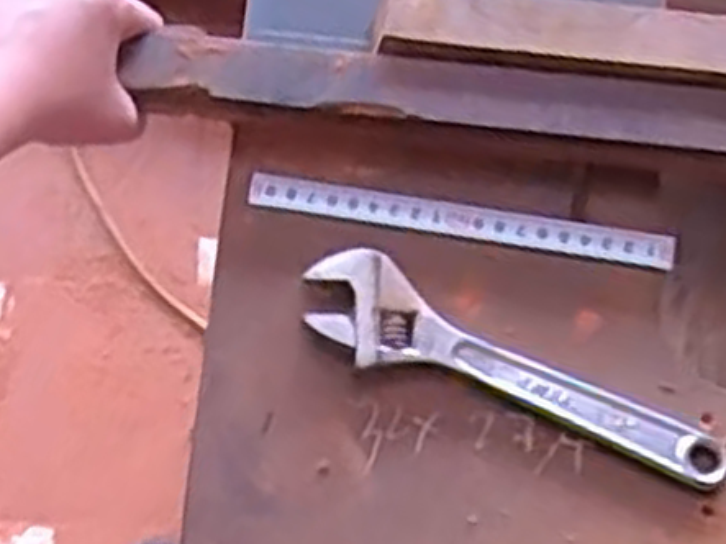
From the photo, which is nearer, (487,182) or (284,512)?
(284,512)

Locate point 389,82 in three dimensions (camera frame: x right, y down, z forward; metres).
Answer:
(0.010, -0.090, 0.570)

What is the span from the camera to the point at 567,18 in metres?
0.59

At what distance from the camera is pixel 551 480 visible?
548 mm

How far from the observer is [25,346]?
4.498 ft

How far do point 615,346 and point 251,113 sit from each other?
0.660 feet

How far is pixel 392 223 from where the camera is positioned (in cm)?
57.7

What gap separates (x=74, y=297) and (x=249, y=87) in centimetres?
90.3

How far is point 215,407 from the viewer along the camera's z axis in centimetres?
53.1

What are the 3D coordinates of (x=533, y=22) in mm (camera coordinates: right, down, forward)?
(77, -119, 586)

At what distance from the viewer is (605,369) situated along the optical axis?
0.57 metres

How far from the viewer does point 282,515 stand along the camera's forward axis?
20.50 inches

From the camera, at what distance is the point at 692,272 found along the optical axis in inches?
25.54

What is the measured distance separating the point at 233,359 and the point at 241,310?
2.4 centimetres

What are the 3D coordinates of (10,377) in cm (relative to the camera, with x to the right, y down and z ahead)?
(-42.9, 13.0, 135.8)

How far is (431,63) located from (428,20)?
0.80 inches

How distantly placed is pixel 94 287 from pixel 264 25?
864 mm

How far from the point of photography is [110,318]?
1395 millimetres

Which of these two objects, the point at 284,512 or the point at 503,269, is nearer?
the point at 284,512

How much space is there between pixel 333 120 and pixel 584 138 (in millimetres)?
121
